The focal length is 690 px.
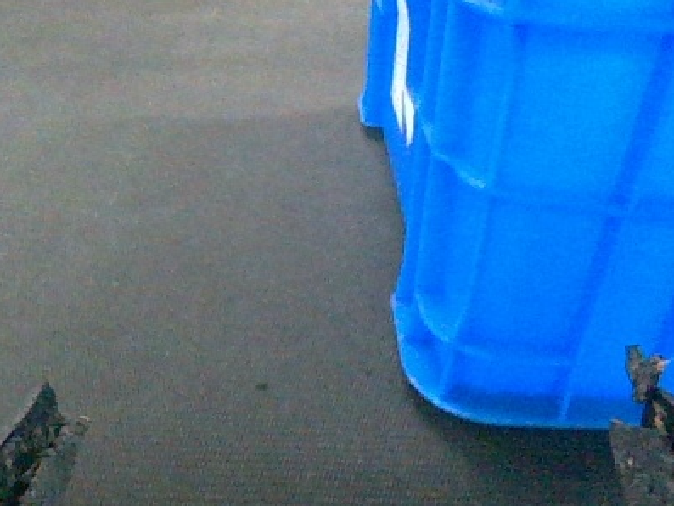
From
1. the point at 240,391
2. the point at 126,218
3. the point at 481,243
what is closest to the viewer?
the point at 481,243

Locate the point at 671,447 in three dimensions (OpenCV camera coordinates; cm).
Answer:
(4.6, 2.7, 9.8)

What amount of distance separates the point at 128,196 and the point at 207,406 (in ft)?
0.56

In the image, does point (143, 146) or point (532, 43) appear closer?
point (532, 43)

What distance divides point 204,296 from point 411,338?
3.83 inches

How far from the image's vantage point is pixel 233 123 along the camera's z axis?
0.48 meters

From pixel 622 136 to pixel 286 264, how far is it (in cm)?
17.6

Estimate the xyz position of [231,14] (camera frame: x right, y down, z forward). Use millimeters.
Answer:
(-120, -269, 769)

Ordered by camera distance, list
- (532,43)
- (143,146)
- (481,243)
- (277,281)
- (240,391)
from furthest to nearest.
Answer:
(143,146) > (277,281) > (240,391) > (481,243) > (532,43)

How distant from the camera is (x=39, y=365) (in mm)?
256

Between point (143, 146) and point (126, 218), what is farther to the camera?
point (143, 146)

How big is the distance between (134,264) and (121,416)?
97mm

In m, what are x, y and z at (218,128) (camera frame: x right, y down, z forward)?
(-0.082, -0.086, 0.469)

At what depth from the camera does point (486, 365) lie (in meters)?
0.23

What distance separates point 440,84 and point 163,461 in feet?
0.49

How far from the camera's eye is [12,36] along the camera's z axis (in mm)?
654

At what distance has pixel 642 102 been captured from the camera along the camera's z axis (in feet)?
0.58

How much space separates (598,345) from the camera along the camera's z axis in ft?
0.73

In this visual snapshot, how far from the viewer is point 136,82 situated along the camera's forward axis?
0.55m

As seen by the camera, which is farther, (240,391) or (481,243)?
(240,391)

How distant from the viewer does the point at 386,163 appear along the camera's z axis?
430mm

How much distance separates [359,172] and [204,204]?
3.90 inches

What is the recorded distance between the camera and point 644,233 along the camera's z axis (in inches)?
7.84
